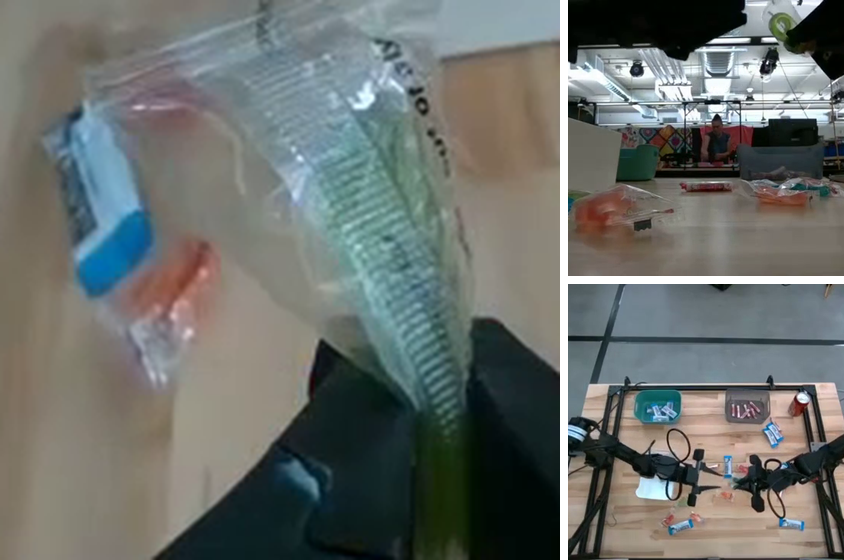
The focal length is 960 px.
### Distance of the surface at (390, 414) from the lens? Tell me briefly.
82 millimeters, roughly.

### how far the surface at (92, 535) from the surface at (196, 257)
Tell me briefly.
Looks like 92 millimeters.

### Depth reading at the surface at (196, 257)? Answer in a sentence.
I'd say 322 millimeters.

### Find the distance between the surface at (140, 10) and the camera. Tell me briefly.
Close to 435 millimeters.

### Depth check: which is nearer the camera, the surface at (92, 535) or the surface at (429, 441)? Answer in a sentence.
I'd say the surface at (429, 441).

